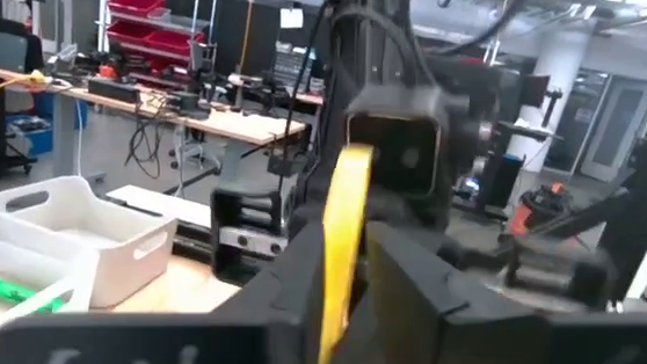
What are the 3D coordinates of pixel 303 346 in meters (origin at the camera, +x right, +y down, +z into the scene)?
(-0.003, 0.025, 0.058)

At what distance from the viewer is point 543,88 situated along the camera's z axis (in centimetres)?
327.5

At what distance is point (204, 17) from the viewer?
4480 millimetres

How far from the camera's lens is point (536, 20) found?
4059mm

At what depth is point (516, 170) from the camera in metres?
3.522

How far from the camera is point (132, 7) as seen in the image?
4120 millimetres

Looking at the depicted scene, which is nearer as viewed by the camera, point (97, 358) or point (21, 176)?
point (97, 358)

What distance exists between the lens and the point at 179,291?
1.506 ft

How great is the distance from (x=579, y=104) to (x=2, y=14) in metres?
5.050

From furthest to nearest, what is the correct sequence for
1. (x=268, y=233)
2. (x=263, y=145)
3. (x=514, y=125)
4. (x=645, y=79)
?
1. (x=645, y=79)
2. (x=514, y=125)
3. (x=263, y=145)
4. (x=268, y=233)

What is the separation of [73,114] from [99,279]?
2.450 metres

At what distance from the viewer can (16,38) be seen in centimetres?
197.9

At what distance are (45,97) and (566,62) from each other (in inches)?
194.81

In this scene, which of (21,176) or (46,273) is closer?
(46,273)

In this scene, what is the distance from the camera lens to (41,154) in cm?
268.3

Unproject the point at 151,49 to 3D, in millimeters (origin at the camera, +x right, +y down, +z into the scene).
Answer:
(-1834, -1414, 3910)

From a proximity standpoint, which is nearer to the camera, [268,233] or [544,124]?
[268,233]

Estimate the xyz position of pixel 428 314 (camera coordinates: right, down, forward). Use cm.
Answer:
(1.8, 2.2, 6.4)

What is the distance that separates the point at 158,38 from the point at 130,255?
4.325 metres

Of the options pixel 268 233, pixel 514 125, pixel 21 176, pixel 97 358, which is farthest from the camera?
pixel 514 125

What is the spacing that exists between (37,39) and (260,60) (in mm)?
2667

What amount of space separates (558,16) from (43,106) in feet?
16.275

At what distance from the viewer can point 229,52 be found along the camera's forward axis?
4.503 m
